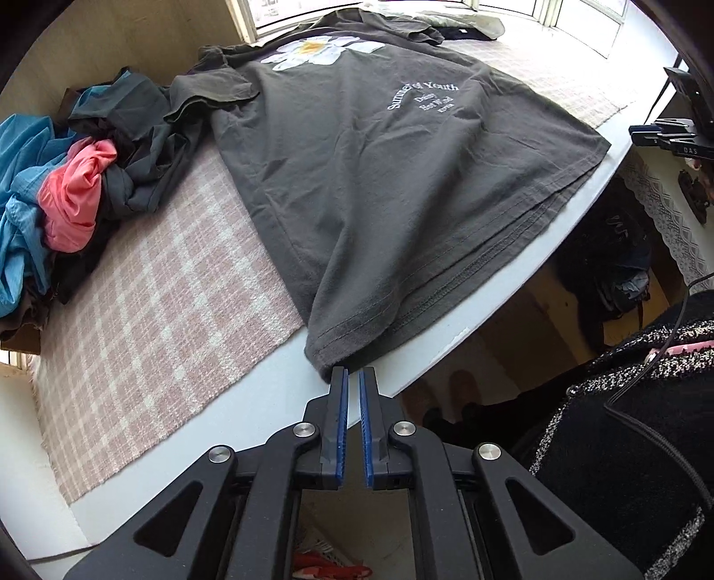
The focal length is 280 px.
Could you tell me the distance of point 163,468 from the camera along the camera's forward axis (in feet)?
0.49

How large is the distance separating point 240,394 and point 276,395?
0.088ft

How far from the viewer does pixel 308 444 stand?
0.07m

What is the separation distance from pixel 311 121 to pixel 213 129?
0.389 ft

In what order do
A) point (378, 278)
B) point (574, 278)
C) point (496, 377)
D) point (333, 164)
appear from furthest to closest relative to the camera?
1. point (496, 377)
2. point (574, 278)
3. point (333, 164)
4. point (378, 278)

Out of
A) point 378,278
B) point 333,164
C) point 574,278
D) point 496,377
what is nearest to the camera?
point 378,278

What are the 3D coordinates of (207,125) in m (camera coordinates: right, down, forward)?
(-0.175, -0.212, 0.242)

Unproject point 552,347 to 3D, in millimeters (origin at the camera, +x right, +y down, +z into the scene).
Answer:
(532, 122, 583)

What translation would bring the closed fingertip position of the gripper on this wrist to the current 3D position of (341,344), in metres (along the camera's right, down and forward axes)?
(-0.006, -0.012, 0.017)

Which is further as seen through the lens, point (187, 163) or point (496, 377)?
point (496, 377)

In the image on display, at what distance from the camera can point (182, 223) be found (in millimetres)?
214

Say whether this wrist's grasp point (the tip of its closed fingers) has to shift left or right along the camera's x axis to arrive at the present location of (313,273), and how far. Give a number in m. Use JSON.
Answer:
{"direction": "left", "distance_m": 0.027}

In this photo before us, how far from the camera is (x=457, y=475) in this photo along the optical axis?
60mm

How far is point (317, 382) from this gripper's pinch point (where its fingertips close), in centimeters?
4.6

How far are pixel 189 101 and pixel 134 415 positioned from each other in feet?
1.07

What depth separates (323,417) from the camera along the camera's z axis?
0.282ft

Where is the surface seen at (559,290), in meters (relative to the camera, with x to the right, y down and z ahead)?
(0.553, -0.031, 0.579)

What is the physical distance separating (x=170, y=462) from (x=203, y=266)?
16.4 cm

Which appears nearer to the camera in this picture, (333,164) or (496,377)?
(333,164)

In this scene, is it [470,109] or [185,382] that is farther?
[470,109]

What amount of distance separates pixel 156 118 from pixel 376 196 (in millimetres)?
290

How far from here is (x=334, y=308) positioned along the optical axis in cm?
15.8

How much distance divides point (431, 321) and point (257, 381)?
121 mm

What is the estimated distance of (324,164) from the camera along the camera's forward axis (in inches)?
8.31

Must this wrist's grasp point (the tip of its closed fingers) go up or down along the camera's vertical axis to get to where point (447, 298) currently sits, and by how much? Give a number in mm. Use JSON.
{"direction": "up", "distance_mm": 37}

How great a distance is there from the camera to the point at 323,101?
0.24 meters

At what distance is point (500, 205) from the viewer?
193 mm
